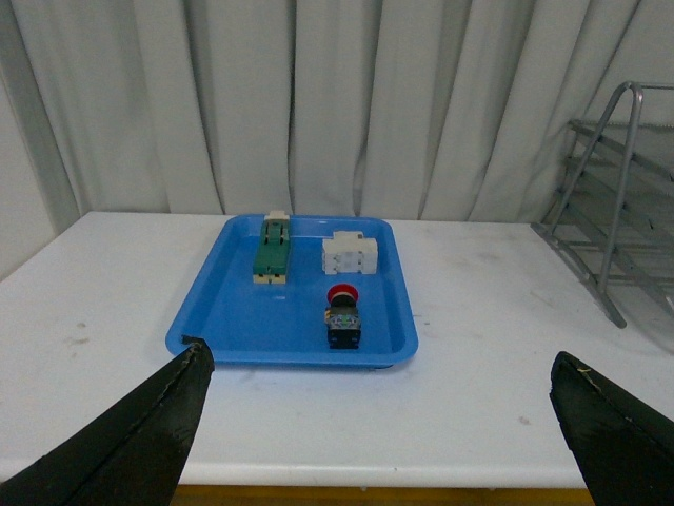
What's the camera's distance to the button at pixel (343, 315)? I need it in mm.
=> About 460 mm.
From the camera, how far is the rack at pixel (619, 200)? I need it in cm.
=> About 50.8 cm.
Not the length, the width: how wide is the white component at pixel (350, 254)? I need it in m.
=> About 0.073 m.
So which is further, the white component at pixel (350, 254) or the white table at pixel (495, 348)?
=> The white component.
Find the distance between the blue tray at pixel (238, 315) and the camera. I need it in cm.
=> About 50.4 cm.
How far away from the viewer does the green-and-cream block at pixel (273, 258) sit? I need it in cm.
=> About 55.9 cm.
